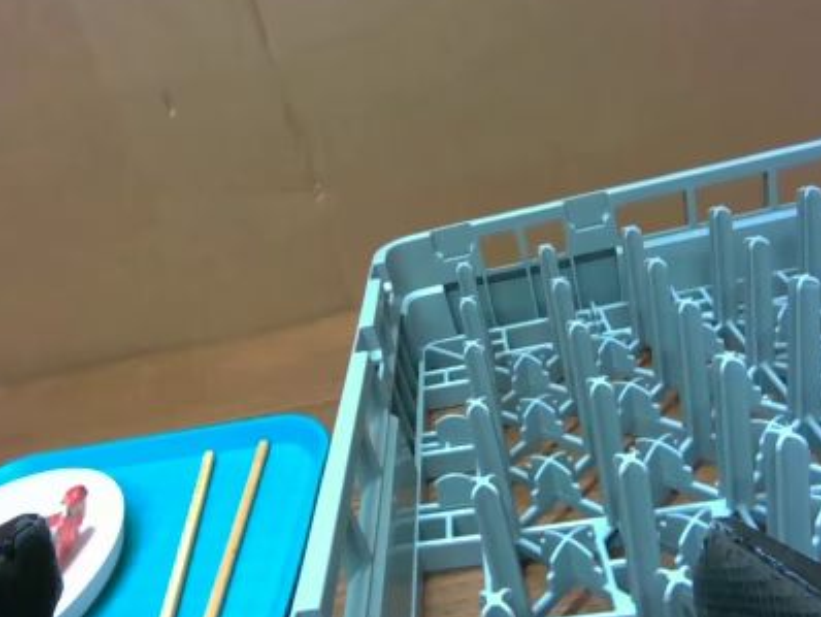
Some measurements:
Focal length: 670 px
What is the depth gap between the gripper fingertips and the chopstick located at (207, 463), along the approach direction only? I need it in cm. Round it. 30 centimetres
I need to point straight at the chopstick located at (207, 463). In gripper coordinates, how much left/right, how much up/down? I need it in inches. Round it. left 5 inches; down 9 inches
